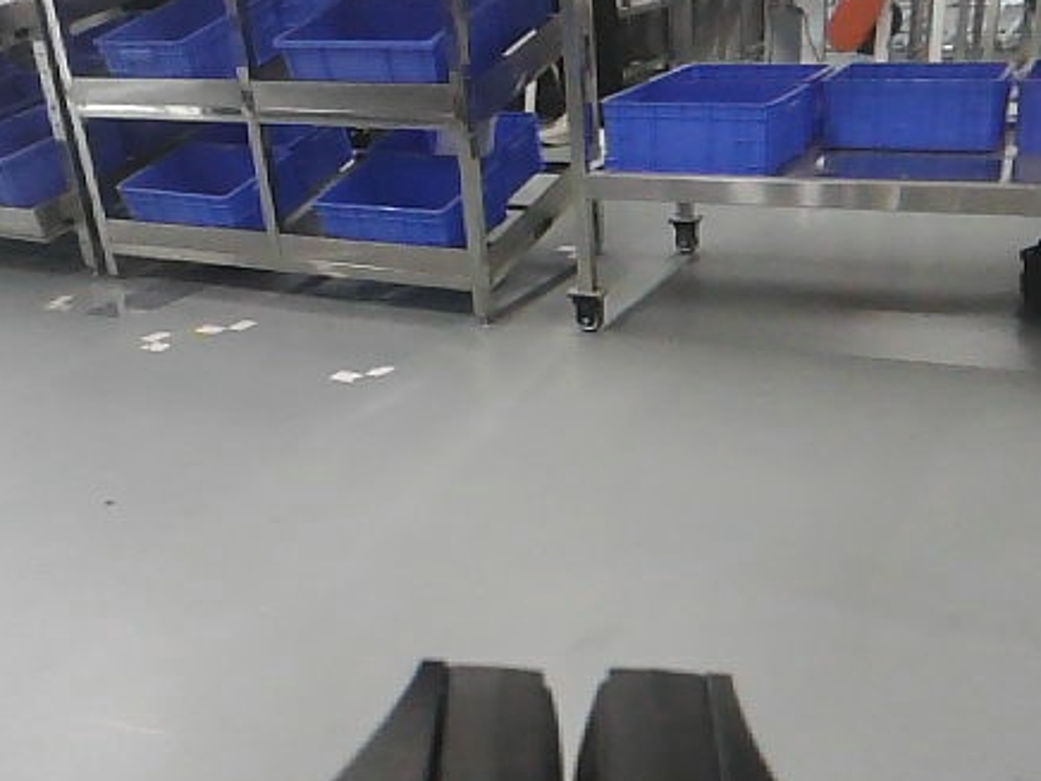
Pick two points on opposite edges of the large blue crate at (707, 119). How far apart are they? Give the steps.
Physical size ≈ 50.0 cm
Endpoints: (605, 119), (817, 119)
Apparent size = 817 - 605 = 212 px
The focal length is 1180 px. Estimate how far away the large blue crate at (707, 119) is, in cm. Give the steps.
Distance = focal length × physical size / apparent size = 1180 × 50.0 / 212 = 278.3 cm
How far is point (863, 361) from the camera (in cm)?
251.1
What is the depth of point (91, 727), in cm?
155.6
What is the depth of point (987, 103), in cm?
259.0
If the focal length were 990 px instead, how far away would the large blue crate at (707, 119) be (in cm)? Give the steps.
Distance = focal length × physical size / apparent size = 990 × 50.0 / 212 = 233.5 cm
